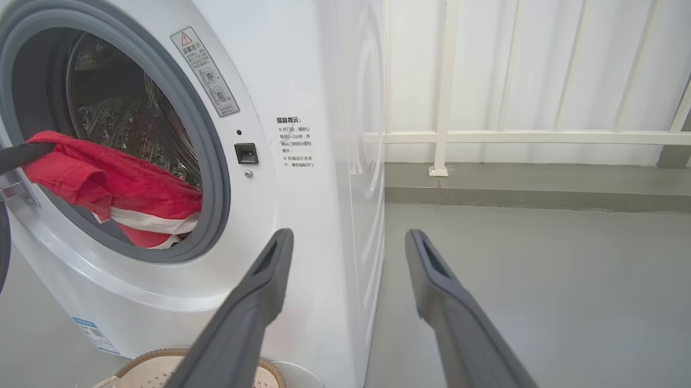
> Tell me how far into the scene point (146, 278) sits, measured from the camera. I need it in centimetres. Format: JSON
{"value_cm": 44.3}
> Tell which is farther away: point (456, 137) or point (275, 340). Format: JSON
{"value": "point (456, 137)"}
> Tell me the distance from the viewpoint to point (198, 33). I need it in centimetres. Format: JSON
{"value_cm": 25.9}
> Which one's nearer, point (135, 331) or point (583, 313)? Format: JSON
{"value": "point (135, 331)"}
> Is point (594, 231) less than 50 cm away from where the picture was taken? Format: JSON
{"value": false}
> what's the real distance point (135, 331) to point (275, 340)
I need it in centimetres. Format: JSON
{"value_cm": 30.6}
